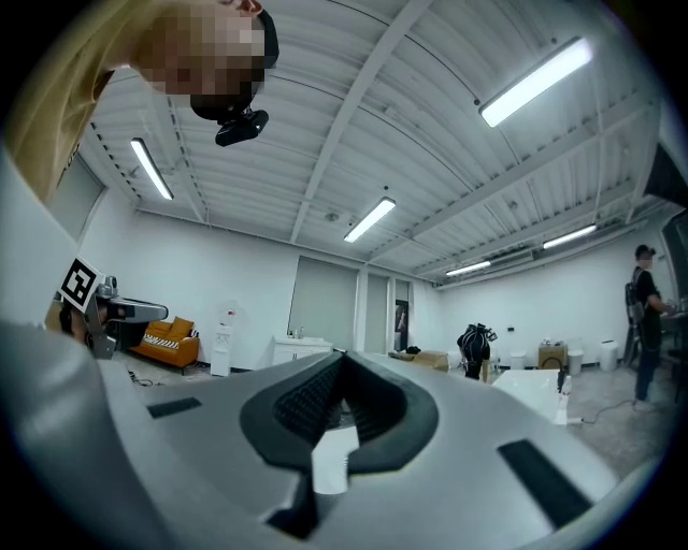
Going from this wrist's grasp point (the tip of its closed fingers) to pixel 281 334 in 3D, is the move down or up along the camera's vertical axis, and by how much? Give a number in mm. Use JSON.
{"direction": "down", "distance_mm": 1110}

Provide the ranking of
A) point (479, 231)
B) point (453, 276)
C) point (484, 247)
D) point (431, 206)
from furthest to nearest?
point (453, 276)
point (484, 247)
point (479, 231)
point (431, 206)

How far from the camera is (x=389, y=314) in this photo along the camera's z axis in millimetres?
3931

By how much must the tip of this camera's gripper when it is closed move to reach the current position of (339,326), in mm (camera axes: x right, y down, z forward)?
(-35, 1127, 3334)

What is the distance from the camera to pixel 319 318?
330.1 cm

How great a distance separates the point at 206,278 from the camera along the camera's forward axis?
99.92 inches

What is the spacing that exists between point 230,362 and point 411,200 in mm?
3898

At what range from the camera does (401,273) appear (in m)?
4.375

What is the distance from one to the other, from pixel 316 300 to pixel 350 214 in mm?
1977

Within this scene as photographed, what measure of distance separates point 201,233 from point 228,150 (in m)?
2.091

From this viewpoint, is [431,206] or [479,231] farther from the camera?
[479,231]

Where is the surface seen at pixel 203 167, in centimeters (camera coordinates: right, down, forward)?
(-182.2, -139.6, 154.4)

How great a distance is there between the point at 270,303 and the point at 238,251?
3.972ft

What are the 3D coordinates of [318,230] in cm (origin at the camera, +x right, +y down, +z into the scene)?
(-41.9, -78.1, 297.8)

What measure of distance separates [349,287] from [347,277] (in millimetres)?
234

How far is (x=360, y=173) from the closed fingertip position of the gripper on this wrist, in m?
2.013

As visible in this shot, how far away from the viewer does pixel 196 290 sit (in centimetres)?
241.0

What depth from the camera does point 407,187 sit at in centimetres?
181.8

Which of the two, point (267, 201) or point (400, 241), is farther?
point (400, 241)

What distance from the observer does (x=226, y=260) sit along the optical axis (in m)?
2.757

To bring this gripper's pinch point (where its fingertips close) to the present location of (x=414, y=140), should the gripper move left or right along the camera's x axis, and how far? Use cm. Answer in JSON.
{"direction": "right", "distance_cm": 70.7}

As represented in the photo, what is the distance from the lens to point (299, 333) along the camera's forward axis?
9.507 ft

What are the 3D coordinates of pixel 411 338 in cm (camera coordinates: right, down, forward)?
(188.0, 179.9, 398.7)

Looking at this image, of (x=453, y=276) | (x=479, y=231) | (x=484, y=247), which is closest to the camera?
(x=479, y=231)

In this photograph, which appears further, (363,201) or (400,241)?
(400,241)

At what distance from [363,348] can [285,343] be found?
75.71 inches

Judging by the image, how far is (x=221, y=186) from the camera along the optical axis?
191.7cm
